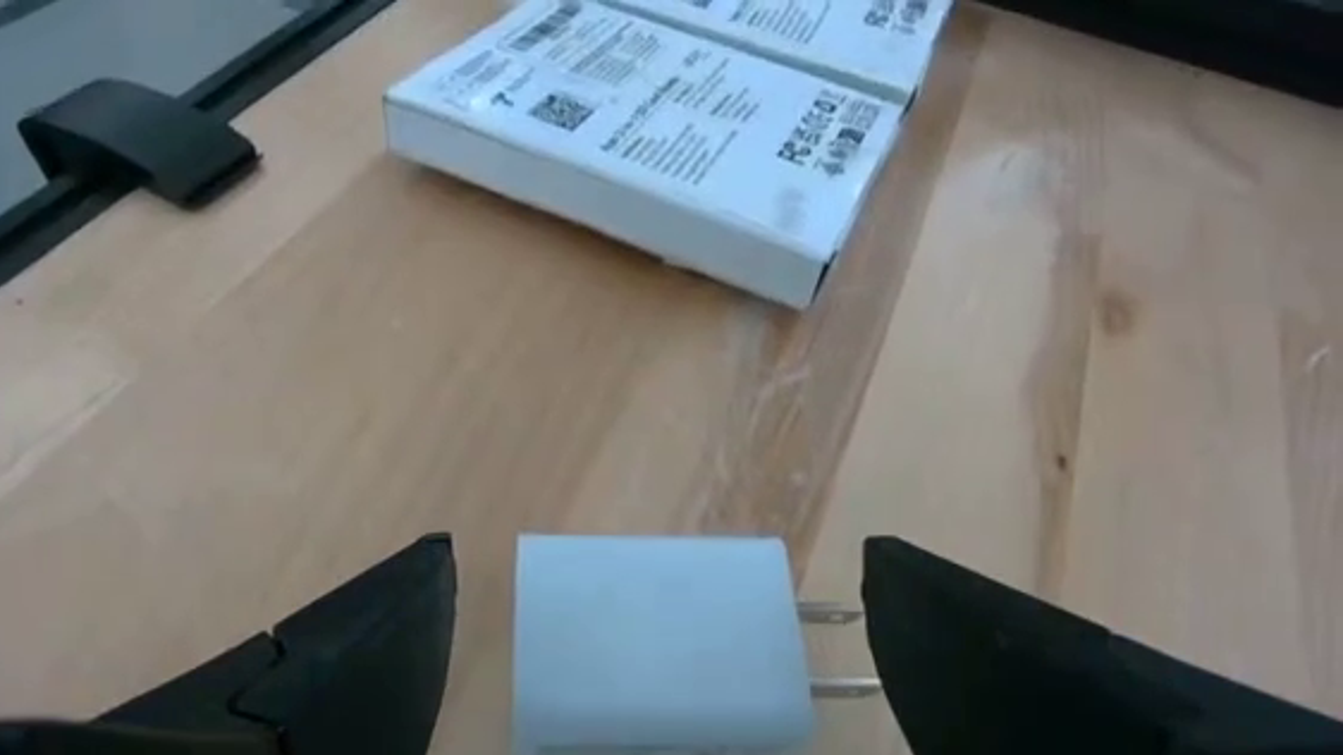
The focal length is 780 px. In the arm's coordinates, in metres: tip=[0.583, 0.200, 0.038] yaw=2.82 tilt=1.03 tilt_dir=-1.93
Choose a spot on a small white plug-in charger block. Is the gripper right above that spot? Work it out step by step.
Small white plug-in charger block: at (665, 646)
Going straight down, the gripper lands at: (643, 604)
Gap right in the image ~ 0.003 m
Gap up in the image ~ -0.006 m
Image right, in the arm's axes = (cos(yaw), sin(yaw)) = (cos(2.82), sin(2.82)) = (-0.949, 0.316)
Image up, in the arm's axes = (-sin(yaw), cos(yaw)) = (-0.316, -0.949)
Move = gap right * image right + gap up * image up = 0.003 * (-0.949, 0.316) + (-0.006) * (-0.316, -0.949) = (-0.001, 0.007) m
New position = tip + move = (0.583, 0.200) + (-0.001, 0.007) = (0.582, 0.207) m
Length of the move = sqrt((-0.001)**2 + 0.007**2) = 0.007 m
Lined up (within 0.02 m)? 0.007 < 0.02, so yes
